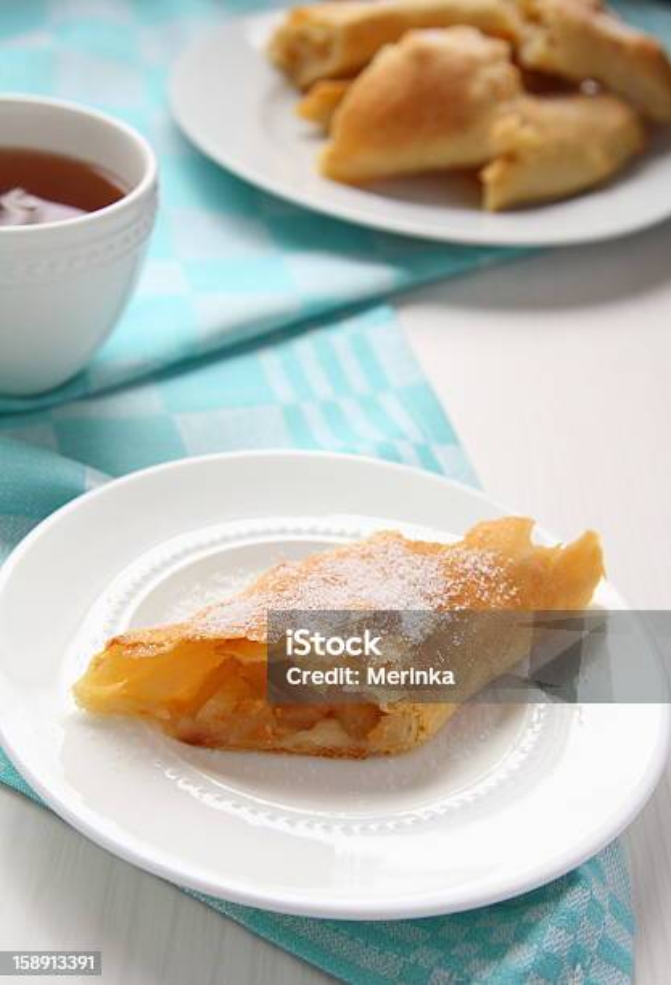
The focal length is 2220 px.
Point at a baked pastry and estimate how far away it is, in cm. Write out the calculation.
Position in the image: (349, 576)
Opposite edges: (84, 707), (601, 557)
Size in pixels = √((601 - 84)² + (707 - 557)²) = 538 px
Actual size ≈ 14.5 cm
Depth = focal length × actual size / size in pixels = 2220 × 14.5 / 538 = 59.8 cm
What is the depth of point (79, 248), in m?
0.719
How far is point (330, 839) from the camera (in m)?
0.564
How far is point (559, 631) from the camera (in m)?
0.639
